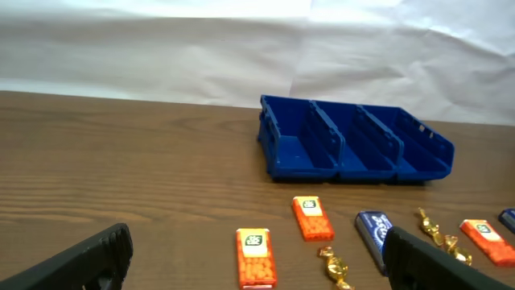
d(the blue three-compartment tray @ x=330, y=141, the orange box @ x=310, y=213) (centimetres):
12.3
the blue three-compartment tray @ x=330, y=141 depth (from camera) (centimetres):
40.4
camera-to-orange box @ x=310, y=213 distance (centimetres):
33.8
